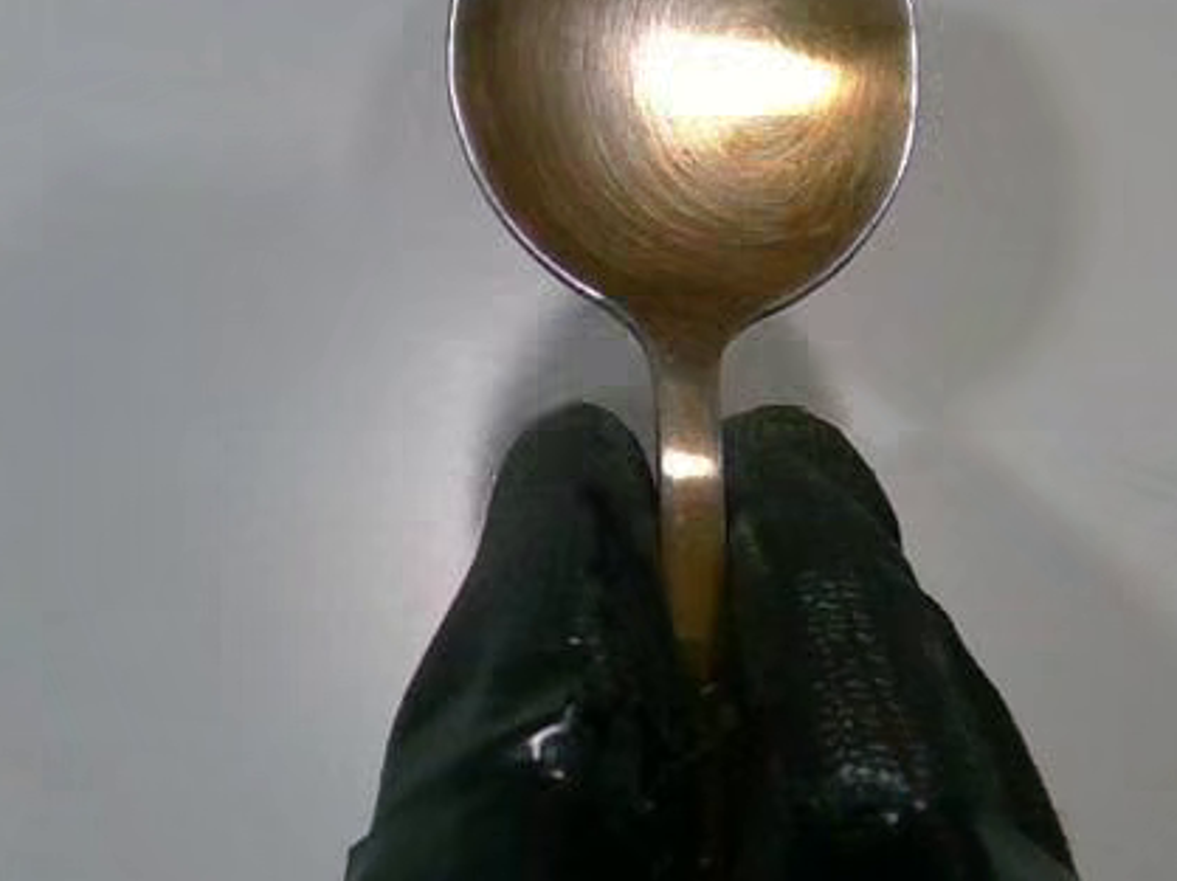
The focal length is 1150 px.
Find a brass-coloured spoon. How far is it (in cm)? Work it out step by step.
Location: (685, 23)
Edge pixels: (544, 259), (913, 99)
Apparent size = √((913 − 544)² + (259 − 99)²) = 402 px
Actual size ≈ 4.0 cm
Depth = focal length × actual size / apparent size = 1150 × 4.0 / 402 = 11.4 cm
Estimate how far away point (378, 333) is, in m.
0.14
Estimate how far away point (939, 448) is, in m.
0.13
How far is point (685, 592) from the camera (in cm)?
8.8
